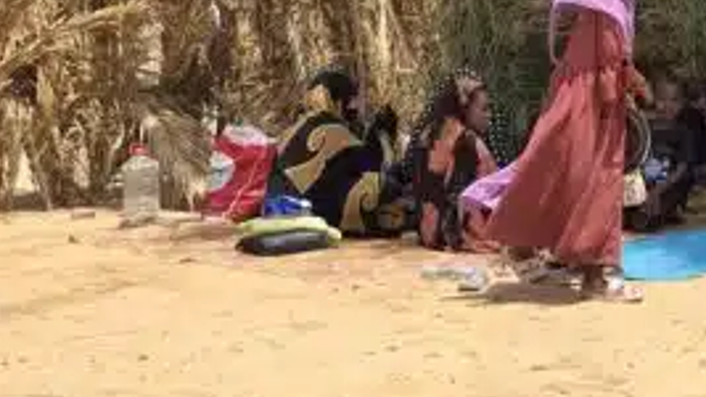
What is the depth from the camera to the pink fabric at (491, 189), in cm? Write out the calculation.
Edges: (459, 201), (514, 174)
Physical span across the view ~ 28.7 cm
Span in the image = sqrt((514 - 459)**2 + (201 - 174)**2) = 61 px
Focal length ~ 1570 px
Depth = focal length * physical span / span in the image = 1570 * 28.7 / 61 = 738.7 cm
